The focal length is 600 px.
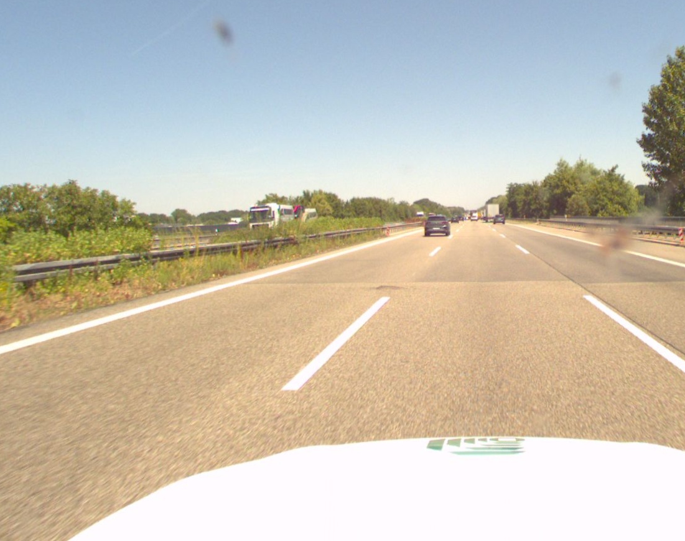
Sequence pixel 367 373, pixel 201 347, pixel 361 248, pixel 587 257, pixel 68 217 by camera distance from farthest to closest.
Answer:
pixel 68 217 → pixel 361 248 → pixel 587 257 → pixel 201 347 → pixel 367 373

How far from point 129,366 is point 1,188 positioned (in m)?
45.1

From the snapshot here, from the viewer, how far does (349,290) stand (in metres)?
12.8

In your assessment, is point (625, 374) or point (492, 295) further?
point (492, 295)

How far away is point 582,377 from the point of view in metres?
5.41

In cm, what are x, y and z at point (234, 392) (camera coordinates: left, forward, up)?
(86, 575, -104)

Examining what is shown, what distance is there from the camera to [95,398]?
592 centimetres

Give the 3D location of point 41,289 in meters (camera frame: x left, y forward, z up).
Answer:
(5.11, 12.14, -0.26)

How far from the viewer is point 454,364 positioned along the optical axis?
6.26 meters

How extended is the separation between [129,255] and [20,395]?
32.0 ft

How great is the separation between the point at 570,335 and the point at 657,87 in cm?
3262

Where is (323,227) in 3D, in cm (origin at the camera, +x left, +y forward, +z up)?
(72, 3531, 249)

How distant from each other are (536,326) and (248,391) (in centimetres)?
398

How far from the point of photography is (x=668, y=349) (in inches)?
244

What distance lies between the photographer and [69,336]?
9.11 meters

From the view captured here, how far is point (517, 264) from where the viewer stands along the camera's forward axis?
17.9 meters

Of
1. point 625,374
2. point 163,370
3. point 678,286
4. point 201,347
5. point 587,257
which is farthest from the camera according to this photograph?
point 587,257

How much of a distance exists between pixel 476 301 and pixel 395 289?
2612 millimetres

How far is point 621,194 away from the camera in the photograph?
71.5 metres

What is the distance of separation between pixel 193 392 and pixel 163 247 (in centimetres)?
1384

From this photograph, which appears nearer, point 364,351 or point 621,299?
point 364,351

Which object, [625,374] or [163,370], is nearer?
[625,374]

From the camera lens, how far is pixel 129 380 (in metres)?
6.44
